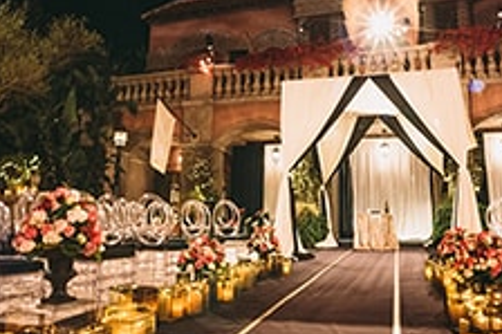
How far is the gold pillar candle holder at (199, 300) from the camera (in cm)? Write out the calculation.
Edges: (198, 281), (199, 314)
Real span ≈ 27.0 cm
Apparent span = sqrt((199 - 198)^2 + (314 - 281)^2) = 33 px
Focal length ≈ 420 px
Distance from the camera = focal length * real span / apparent span = 420 * 27.0 / 33 = 343.6 cm
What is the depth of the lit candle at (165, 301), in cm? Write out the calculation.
Edges: (165, 287), (165, 321)
Real span ≈ 25.2 cm
Apparent span = 321 - 287 = 34 px
Distance from the camera = focal length * real span / apparent span = 420 * 25.2 / 34 = 311.3 cm
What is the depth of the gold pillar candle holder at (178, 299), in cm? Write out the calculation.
Edges: (179, 283), (177, 319)
Real span ≈ 27.5 cm
Apparent span = sqrt((179 - 177)^2 + (319 - 283)^2) = 36 px
Distance from the camera = focal length * real span / apparent span = 420 * 27.5 / 36 = 320.8 cm
